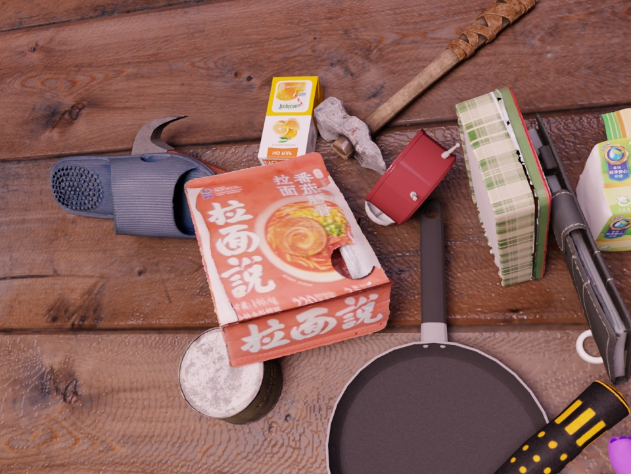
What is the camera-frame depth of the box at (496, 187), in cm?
55.8
